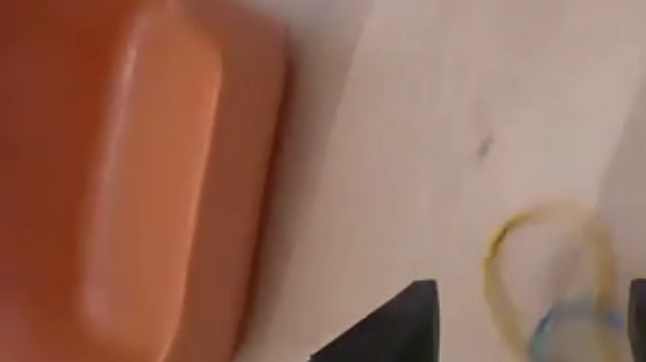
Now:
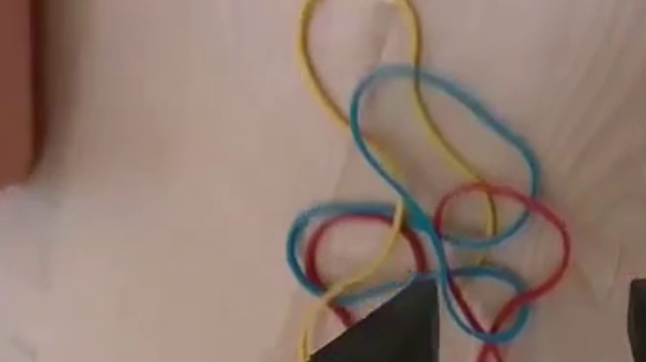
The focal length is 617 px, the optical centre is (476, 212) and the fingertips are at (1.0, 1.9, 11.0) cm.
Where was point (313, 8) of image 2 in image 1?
[503, 238]
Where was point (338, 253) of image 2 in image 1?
out of view
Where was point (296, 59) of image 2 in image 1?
[482, 285]
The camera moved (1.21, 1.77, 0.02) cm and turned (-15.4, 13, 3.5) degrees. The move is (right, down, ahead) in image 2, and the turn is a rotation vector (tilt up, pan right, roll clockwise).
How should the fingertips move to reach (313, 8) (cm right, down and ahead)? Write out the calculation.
Match in image 1: (503, 238)
Lens distortion: small
With the camera's turn undone = (503, 238) rotated by (15.4, -13, -3.5) degrees = (356, 71)
Shift in y = 71 - 8 = 63 px
Pixels from centre = 71 - 212 = -141 px
Depth = (focal length × move down - pixels from centre × move ahead) / shift = (617 × 1.77 - (-141) × 0.02) / 63 = (1092.09 - (-2.82)) / 63 = 1094.91 / 63 = 17.4 cm
Right of the camera = (x - centre x) × depth / focal length = (313 - 476) × 17.4 / 617 = -4.6 cm
Down from the camera = (y - centre y) × depth / focal length = (8 - 212) × 17.4 / 617 = -5.8 cm
From the fingertips = (right, down, depth) - fingertips = (-4.6, -5.8, 17.4) - (1.0, 1.9, 11.0) = (-5.6, -7.7, 6.4) cm
Would closing now pinch that exact spot? no
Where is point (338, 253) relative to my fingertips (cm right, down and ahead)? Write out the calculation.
Match in image 1: out of view, so can't triangulate
Estimated depth ≈ 18.7 cm
Right of the camera = (x - centre x) × depth / focal length = (338 - 476) × 18.7 / 617 = -4.2 cm
Down from the camera = (y - centre y) × depth / focal length = (253 - 212) × 18.7 / 617 = 1.2 cm
From the fingertips = (right, down, depth) - fingertips = (-4.2, 1.2, 18.7) - (1.0, 1.9, 11.0) = (-5.2, -0.7, 7.7) cm
Would closing now pinch that exact spot? no
